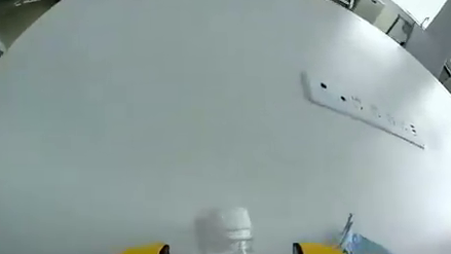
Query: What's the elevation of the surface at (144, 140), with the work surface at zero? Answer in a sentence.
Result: It's 0.0 centimeters up.
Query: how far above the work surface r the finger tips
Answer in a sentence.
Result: The tips are 2.4 centimeters up.
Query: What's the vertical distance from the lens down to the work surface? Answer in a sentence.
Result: It's 15.4 centimeters up.
